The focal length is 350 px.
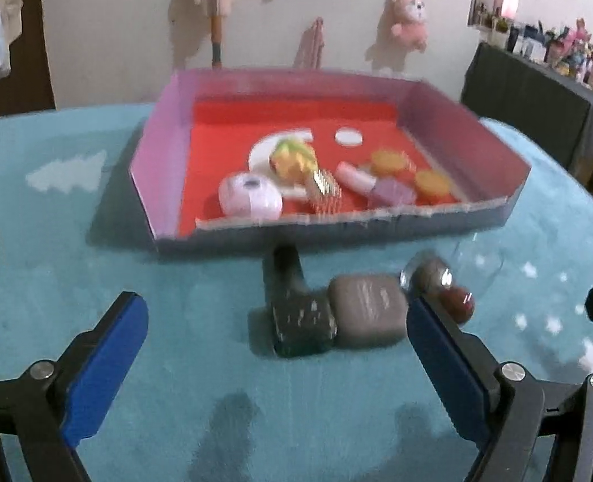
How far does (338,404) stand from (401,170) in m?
0.228

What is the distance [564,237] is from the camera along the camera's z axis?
11.66 inches

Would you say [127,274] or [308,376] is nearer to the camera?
[308,376]

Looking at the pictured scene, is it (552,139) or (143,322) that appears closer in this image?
(143,322)

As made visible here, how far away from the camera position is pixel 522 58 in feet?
3.697

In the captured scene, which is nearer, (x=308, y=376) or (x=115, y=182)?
(x=308, y=376)

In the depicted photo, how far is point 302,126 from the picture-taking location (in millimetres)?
396

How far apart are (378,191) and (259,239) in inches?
4.56

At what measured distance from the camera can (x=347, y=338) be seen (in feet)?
0.628

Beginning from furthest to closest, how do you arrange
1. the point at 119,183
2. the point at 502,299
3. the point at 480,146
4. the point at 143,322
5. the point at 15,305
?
1. the point at 480,146
2. the point at 119,183
3. the point at 502,299
4. the point at 15,305
5. the point at 143,322

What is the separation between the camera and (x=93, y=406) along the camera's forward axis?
6.9 centimetres

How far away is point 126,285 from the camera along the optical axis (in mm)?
212

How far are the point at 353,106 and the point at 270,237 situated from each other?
0.251 m

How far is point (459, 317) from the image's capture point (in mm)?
203

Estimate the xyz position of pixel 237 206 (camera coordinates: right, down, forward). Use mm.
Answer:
(-41, -24, 244)

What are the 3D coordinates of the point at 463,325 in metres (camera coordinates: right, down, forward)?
(0.114, 0.060, 0.216)

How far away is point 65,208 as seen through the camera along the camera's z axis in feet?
0.843

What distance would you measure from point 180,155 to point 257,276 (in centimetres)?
17.0

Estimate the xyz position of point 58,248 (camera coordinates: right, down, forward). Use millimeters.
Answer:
(-181, 11, 224)

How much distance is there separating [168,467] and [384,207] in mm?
242

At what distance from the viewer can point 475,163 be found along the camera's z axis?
0.332m

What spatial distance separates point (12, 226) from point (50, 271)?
0.079 metres

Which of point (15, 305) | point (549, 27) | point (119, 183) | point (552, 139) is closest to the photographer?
point (15, 305)
